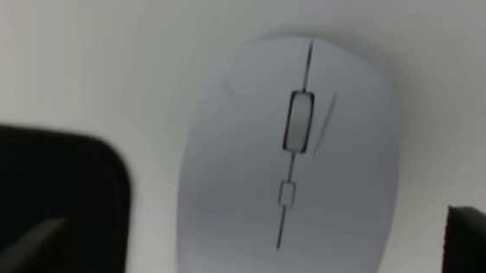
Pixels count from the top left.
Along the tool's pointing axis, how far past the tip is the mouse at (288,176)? Depth-wise, along the approach, the mouse at (288,176) lies in front of the fingers by 1.5 inches.
